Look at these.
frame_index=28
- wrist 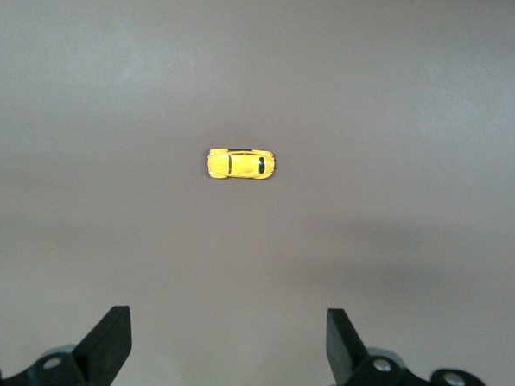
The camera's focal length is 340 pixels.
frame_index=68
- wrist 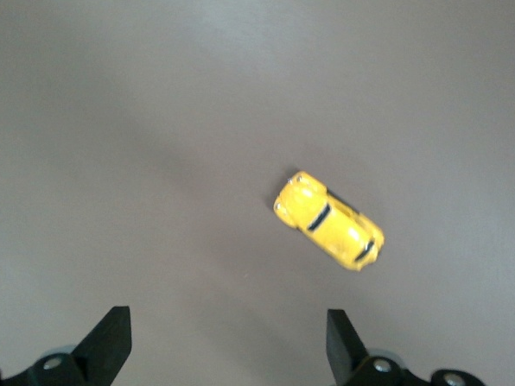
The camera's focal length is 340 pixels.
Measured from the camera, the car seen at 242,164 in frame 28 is 52 centimeters away.
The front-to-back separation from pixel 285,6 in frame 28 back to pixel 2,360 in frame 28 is 12 centimeters.
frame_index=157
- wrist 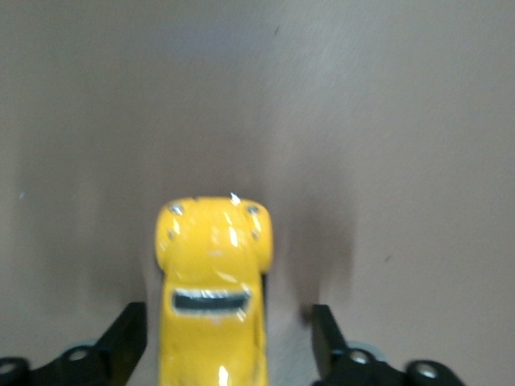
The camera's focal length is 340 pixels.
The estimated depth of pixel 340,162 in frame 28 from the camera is 55 centimeters.
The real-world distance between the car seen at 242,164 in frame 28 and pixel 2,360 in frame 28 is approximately 60 centimeters.
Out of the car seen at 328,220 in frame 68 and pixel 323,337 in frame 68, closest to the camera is the car seen at 328,220 in frame 68.
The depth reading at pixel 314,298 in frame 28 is 59 centimeters.
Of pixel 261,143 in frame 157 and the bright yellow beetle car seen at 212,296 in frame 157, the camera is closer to the bright yellow beetle car seen at 212,296 in frame 157.
